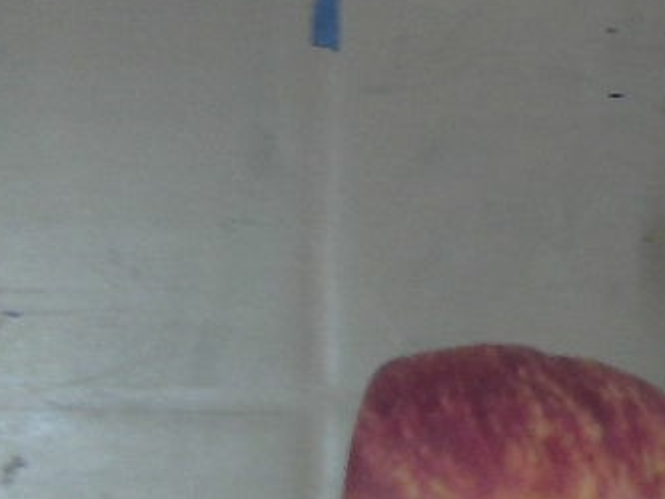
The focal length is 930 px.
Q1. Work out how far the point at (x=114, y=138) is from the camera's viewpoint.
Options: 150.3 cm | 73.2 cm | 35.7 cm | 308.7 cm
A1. 35.7 cm

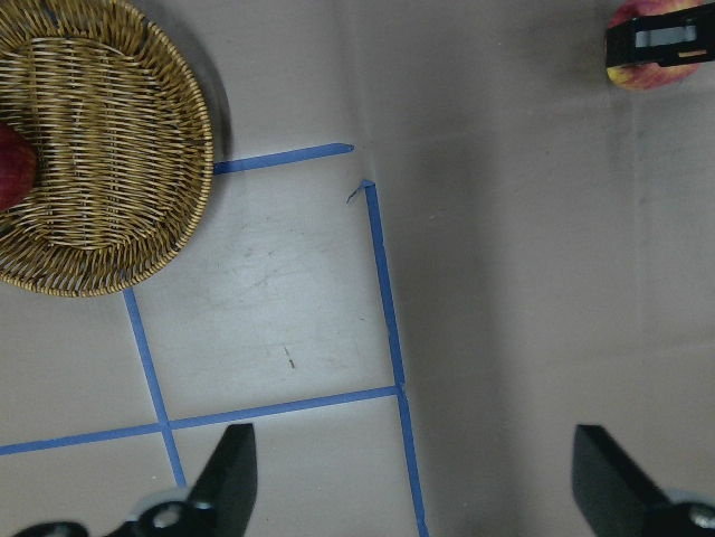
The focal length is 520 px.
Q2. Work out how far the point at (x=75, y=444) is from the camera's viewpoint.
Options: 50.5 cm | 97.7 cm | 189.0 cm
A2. 50.5 cm

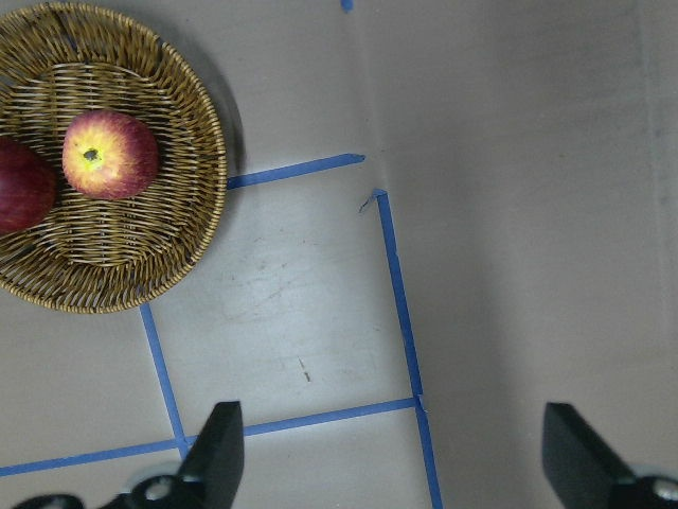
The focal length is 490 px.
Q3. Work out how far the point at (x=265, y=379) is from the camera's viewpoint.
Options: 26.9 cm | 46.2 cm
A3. 46.2 cm

